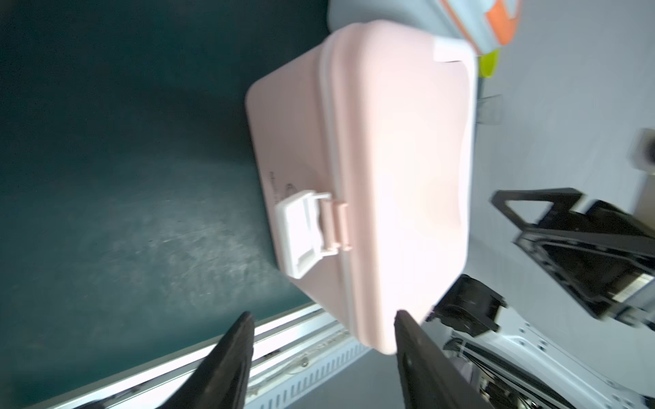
Operator: The white latch seen at [310, 236]: lateral and vertical shift needed to align the TCP, in inches?
Robot: 0.3 inches to the left, 0.2 inches up
Operator: The pink kit seen at [362, 115]: lateral and vertical shift needed to align the TCP, in inches?
Robot: 0.8 inches to the right, 2.8 inches up
Operator: gripper pushed 1.2 inches where it points... still short of the white latch seen at [310, 236]? Answer yes or no.
Robot: yes
Operator: if the hand moves 3 inches straight ahead, does it still fall short of the pink kit seen at [362, 115]
Answer yes or no.
Robot: no
